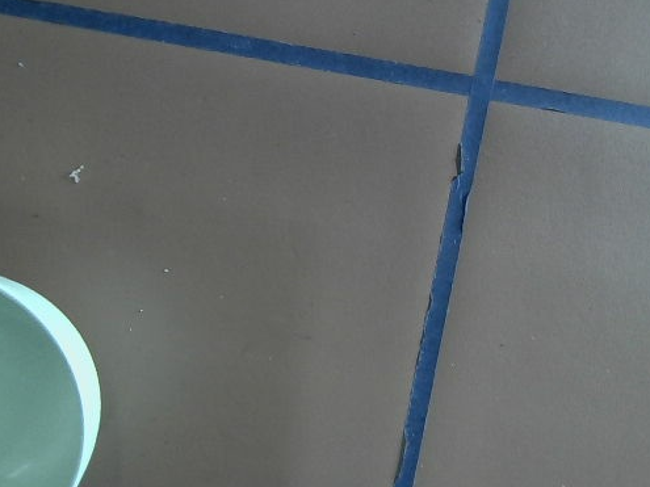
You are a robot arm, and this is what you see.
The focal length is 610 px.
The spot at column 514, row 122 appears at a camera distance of 11.4 inches.
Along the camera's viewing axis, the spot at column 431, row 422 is 12.0 inches out.
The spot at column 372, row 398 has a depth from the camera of 12.0 inches.
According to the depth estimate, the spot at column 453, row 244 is 11.6 inches from the camera.
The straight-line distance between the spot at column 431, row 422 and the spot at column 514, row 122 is 6.1 inches.
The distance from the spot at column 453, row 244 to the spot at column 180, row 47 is 6.4 inches.
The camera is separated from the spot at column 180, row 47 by 11.7 inches.
